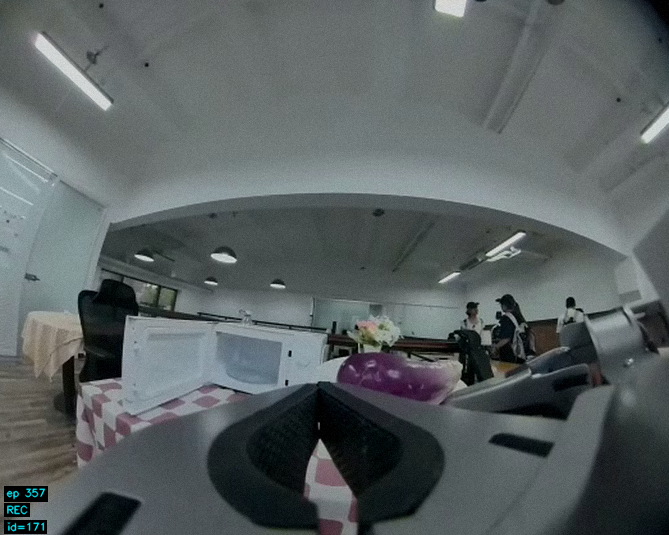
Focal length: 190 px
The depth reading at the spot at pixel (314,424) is 9 centimetres.
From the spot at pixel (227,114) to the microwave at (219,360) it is 303 centimetres.
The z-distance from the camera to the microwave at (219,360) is 66 centimetres.
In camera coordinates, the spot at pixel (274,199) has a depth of 173 centimetres.
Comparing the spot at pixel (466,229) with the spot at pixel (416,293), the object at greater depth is the spot at pixel (416,293).
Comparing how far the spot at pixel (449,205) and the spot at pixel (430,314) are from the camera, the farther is the spot at pixel (430,314).
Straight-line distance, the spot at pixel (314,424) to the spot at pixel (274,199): 189 centimetres.
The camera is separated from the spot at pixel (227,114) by 205 centimetres.
